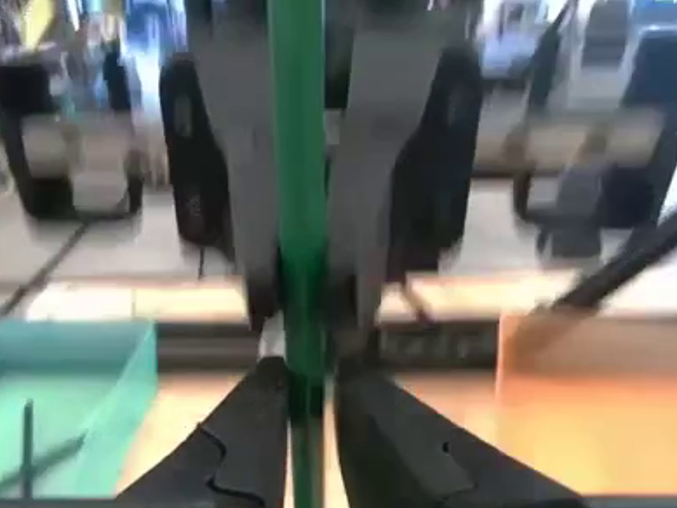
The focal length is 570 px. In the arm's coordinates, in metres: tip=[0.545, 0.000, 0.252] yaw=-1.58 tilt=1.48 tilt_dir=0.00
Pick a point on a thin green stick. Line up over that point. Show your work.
Thin green stick: pixel (298, 176)
Going straight down, the gripper lands at: (313, 385)
Offset right in the picture: about 0.000 m
Offset up in the picture: about -0.006 m (measured parallel to the ground, though from here the point appears above the landing spot)
Picture right, in the arm's axes = (cos(yaw), sin(yaw)) = (cos(-1.58), sin(-1.58)) = (-0.009, -1.000)
Picture up, in the arm's axes = (-sin(yaw), cos(yaw)) = (1.000, -0.009)
Move = offset right * picture right + offset up * picture up = 0.000 * (-0.009, -1.000) + (-0.006) * (1.000, -0.009) = (-0.006, 0.000) m
Target = tip + move = (0.545, 0.000) + (-0.006, 0.000) = (0.539, 0.000) m
Length of the move = sqrt((-0.006)^2 + 0.000^2) = 0.006 m
Lined up before the move (within 0.02 m)? 0.006 < 0.02, so yes
